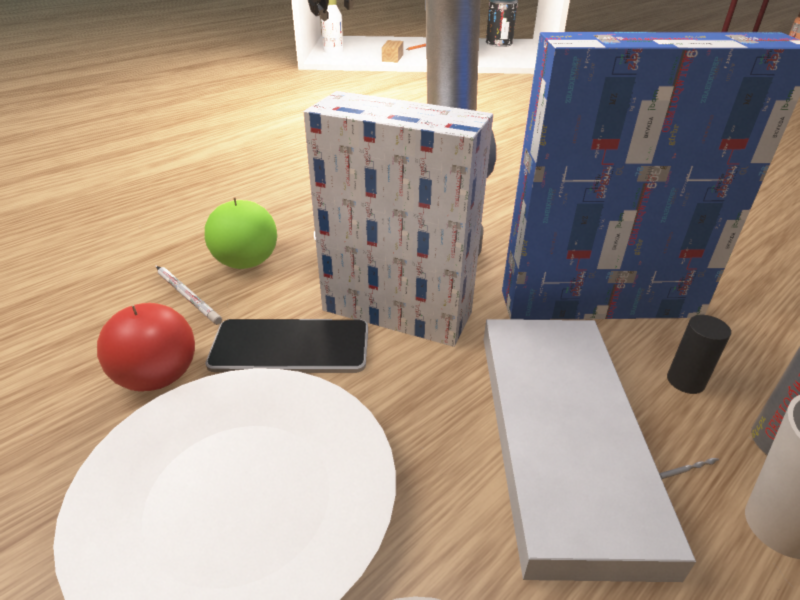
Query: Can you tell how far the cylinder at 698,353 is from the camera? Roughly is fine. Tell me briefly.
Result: 20 inches or so.
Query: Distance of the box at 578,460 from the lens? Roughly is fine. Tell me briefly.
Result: That's 17 inches.
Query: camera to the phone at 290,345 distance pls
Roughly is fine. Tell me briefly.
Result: Estimated at 22 inches.
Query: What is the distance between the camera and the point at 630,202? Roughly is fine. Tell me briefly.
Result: 21 inches, roughly.
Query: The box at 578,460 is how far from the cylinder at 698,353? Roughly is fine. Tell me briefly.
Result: The distance is about 6 inches.
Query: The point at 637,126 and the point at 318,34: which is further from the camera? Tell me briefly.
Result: It's the point at 318,34.
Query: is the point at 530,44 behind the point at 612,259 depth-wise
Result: Yes.
